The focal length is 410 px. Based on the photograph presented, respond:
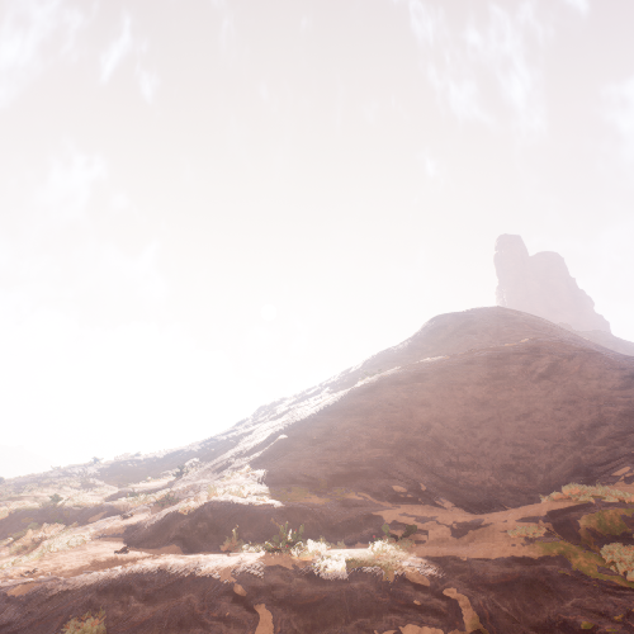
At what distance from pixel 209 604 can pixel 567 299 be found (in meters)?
89.5

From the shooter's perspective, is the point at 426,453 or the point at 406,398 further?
the point at 406,398

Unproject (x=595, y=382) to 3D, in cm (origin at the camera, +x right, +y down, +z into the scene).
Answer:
(1046, 256, 1509)

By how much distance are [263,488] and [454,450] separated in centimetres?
671

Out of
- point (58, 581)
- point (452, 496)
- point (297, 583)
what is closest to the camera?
point (297, 583)

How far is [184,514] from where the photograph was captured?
36.3 ft

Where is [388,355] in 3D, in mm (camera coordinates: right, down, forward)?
(6040, 3495, 34020)

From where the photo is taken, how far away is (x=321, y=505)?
1068 cm

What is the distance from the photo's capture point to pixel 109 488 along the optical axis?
79.9 feet

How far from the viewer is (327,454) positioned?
46.2 ft

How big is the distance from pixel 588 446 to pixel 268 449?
37.1 ft

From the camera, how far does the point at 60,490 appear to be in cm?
2386

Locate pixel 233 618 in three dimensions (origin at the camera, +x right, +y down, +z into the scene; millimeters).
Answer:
(-1312, 4793, 6069)

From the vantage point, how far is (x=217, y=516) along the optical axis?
34.4 feet

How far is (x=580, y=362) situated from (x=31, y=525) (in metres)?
22.2

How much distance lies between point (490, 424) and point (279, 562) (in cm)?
1038

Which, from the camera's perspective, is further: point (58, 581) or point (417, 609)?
point (58, 581)

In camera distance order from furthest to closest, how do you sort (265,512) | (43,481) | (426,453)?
(43,481)
(426,453)
(265,512)

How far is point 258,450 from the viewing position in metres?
17.1

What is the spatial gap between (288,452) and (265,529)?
5.57m

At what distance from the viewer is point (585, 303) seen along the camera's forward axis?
7900 centimetres

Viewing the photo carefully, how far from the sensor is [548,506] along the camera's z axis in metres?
8.04

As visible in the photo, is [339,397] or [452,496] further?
[339,397]
